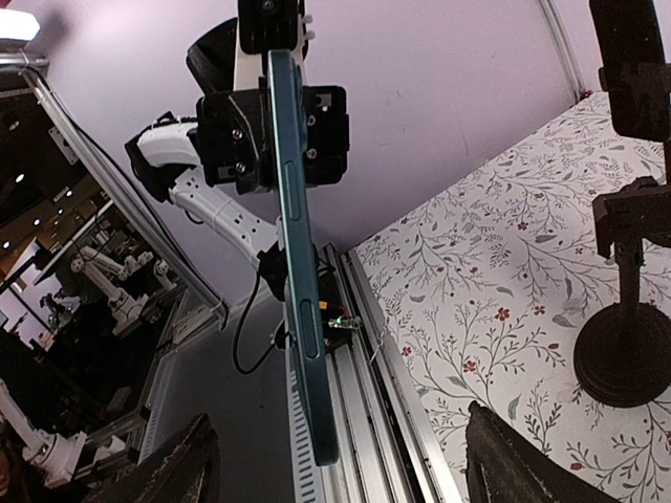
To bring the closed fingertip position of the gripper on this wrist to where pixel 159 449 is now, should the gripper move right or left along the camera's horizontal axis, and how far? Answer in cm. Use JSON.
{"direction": "left", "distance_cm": 4.4}

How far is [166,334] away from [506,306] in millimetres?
899

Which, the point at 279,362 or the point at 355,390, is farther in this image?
the point at 279,362

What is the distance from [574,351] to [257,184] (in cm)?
32.2

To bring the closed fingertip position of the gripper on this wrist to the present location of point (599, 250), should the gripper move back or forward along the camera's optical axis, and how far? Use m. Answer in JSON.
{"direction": "forward", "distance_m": 0.058}

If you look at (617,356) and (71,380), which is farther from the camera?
(71,380)

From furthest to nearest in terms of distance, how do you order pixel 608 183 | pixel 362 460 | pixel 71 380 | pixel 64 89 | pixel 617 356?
pixel 71 380 > pixel 64 89 > pixel 608 183 > pixel 362 460 > pixel 617 356

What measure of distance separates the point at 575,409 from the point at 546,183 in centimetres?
38.8

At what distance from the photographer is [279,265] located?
19.59 inches

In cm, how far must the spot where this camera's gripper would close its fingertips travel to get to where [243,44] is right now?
21.0

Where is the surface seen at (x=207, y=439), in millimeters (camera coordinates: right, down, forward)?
(-37, 55, 89)

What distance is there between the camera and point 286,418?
44.8 centimetres

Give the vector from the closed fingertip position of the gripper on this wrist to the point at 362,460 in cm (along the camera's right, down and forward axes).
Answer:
(2.6, 17.6, 24.6)

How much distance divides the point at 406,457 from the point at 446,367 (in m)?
0.113

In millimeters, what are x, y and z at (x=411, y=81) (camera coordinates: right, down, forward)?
(152, -342, 661)

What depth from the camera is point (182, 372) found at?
0.708 metres

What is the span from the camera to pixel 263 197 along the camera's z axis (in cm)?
68.7

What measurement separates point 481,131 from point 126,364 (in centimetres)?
376.8

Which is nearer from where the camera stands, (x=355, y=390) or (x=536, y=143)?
(x=355, y=390)

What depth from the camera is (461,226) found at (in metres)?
0.567

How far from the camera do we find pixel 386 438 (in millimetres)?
348

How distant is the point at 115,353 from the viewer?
3.131 metres

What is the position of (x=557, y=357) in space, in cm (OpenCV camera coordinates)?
(22.3, 11.0, 30.3)

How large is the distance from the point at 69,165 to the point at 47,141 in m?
0.087

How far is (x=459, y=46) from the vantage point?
2.089ft

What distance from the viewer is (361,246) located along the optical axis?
70.1cm

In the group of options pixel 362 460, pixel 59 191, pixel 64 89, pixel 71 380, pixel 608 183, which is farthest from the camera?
pixel 71 380
